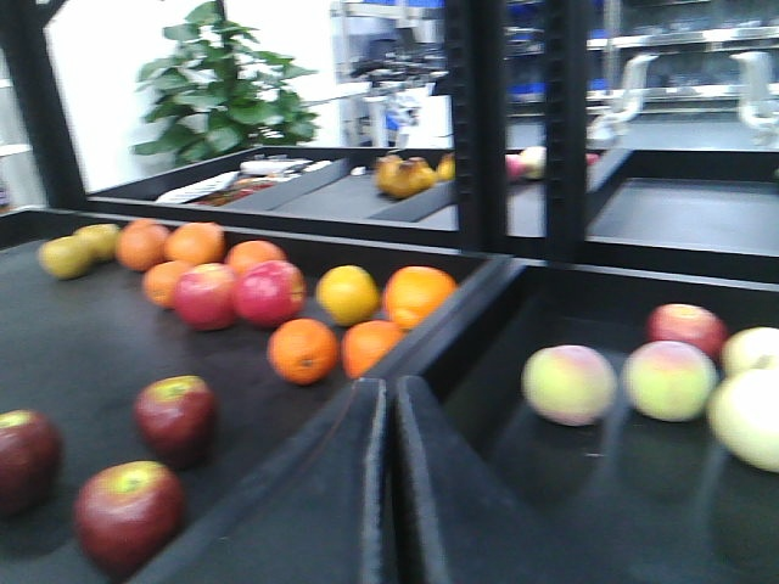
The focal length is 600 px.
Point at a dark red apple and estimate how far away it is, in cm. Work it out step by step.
Pixel: (31, 441)
Edge pixels: (31, 410), (31, 506)
Span in the image = 506 - 410 = 96 px
True span: about 8.0 cm
Depth = focal length * true span / span in the image = 600 * 8.0 / 96 = 50.0 cm
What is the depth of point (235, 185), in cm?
162.4
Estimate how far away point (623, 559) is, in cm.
43.5
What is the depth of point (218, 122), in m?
2.736
